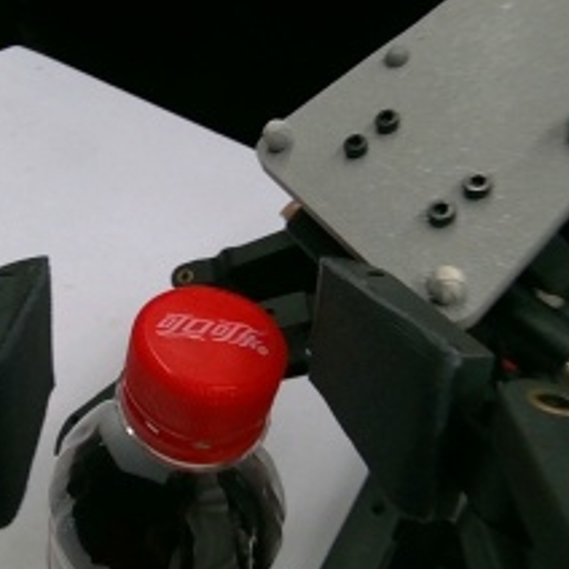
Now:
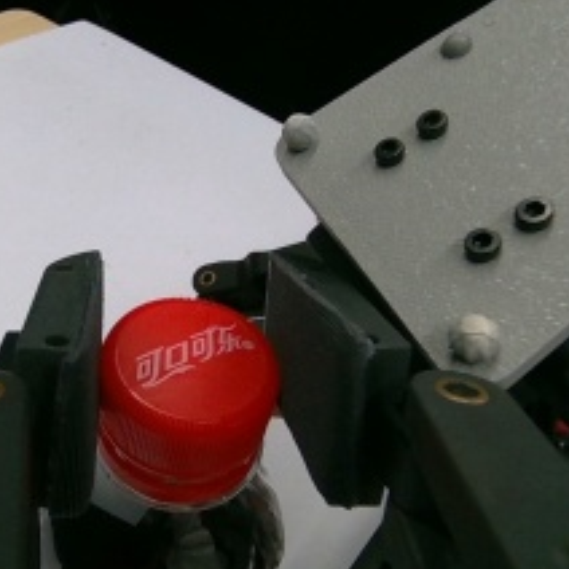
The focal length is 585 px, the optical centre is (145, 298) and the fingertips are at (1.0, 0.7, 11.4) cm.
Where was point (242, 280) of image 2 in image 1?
[218, 274]
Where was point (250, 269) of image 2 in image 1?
[225, 264]
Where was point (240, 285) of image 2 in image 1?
[217, 279]
